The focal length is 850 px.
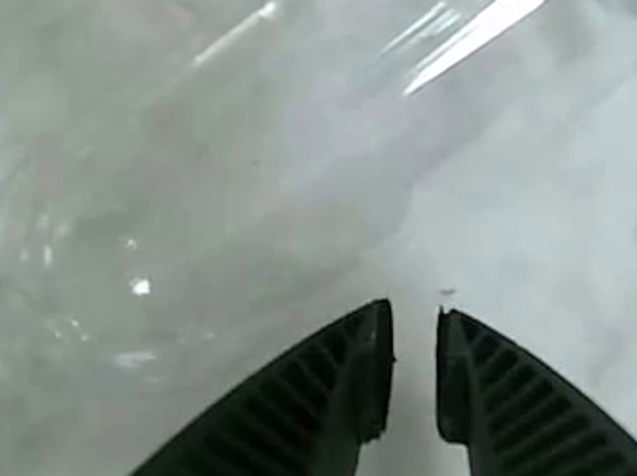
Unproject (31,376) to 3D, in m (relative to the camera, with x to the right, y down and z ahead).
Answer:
(-0.054, 0.026, 0.174)

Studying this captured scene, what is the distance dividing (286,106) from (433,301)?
0.156 feet

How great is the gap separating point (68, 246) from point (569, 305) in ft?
0.319

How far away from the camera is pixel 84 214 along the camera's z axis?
0.173 m

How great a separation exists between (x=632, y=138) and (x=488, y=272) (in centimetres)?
3.9

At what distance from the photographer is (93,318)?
172 millimetres

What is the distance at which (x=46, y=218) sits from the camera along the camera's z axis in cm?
17.4

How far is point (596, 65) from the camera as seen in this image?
163 mm

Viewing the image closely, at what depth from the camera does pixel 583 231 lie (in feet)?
0.535

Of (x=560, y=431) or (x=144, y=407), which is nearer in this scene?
(x=560, y=431)

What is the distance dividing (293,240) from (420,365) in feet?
0.114

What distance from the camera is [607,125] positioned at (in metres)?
0.163

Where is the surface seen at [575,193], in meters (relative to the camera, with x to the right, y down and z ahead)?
(0.051, -0.009, 0.164)

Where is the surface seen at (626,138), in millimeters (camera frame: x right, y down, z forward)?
(61, -20, 162)

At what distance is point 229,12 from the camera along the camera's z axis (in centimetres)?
17.2

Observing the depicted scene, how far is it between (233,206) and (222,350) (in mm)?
28

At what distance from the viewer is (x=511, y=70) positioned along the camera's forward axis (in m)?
0.162

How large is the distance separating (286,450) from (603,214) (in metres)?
0.090

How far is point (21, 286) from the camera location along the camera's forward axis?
175 mm

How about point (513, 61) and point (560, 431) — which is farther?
point (513, 61)
